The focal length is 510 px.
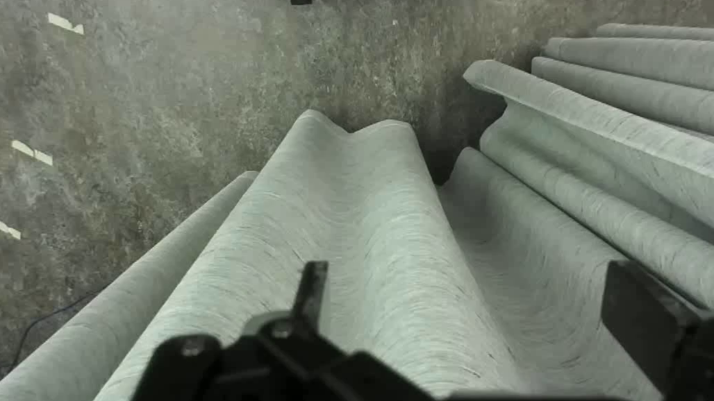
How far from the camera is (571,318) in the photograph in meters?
0.63

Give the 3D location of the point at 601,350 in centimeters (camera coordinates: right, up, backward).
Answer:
(27.4, -16.9, -56.2)

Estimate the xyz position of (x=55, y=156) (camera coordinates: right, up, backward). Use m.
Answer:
(-0.941, 0.137, -1.616)

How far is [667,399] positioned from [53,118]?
1.82 meters

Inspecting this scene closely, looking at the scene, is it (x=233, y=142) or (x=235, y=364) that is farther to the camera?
(x=233, y=142)

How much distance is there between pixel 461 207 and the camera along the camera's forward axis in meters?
1.22

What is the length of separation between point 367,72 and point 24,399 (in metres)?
1.23

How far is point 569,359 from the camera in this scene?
578mm

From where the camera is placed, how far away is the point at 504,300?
2.425 ft

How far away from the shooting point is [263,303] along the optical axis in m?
0.46

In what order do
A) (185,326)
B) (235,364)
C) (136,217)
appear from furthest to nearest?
1. (136,217)
2. (185,326)
3. (235,364)

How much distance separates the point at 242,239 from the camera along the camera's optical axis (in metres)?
0.54

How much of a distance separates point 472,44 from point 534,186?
66.7 cm

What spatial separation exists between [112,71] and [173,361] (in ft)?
5.40

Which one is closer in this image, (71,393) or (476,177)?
(71,393)

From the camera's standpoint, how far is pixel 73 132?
1.59 meters

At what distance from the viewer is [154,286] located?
0.66 meters
